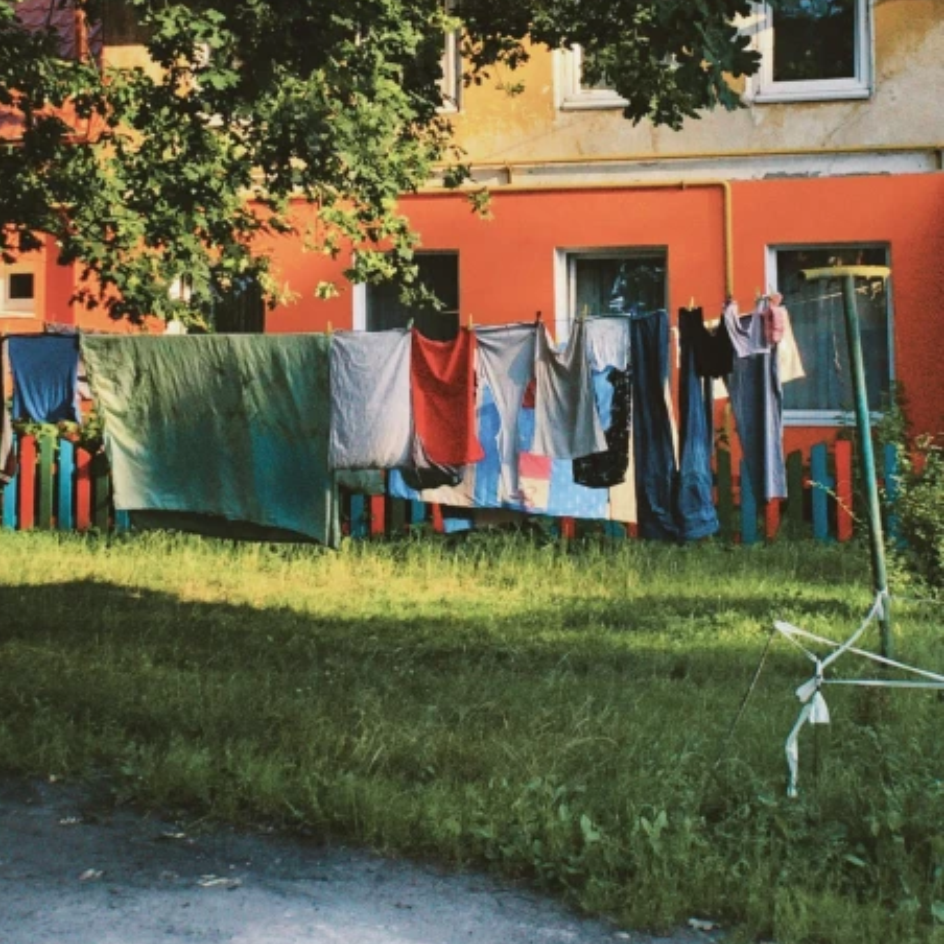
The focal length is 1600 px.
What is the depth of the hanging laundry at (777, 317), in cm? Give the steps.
Edge pixels: (774, 294), (777, 345)
True size ≈ 38.4 cm
Apparent size = √((777 − 774)² + (345 − 294)²) = 51 px
Distance from the camera = focal length × true size / apparent size = 1600 × 38.4 / 51 = 1204.7 cm
